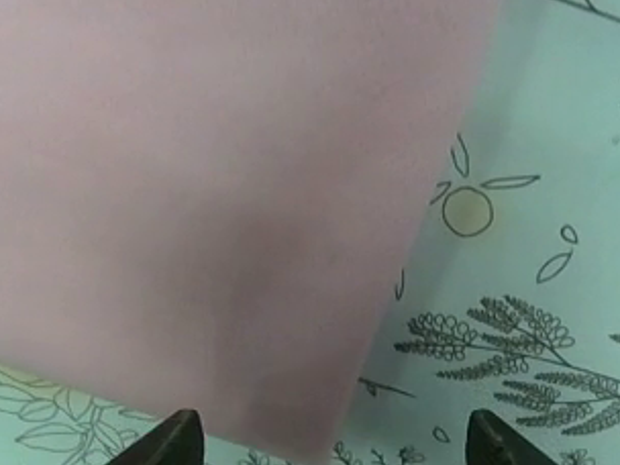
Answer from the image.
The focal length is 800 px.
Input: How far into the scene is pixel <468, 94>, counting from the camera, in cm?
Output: About 13.7 cm
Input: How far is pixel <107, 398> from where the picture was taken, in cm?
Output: About 17.4 cm
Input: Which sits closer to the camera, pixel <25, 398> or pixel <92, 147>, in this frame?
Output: Pixel <92, 147>
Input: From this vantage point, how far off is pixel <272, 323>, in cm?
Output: About 15.9 cm
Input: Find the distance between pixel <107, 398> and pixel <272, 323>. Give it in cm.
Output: About 4.4 cm
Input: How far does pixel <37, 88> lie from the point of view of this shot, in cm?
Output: About 15.1 cm
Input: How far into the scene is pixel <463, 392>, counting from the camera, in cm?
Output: About 15.8 cm
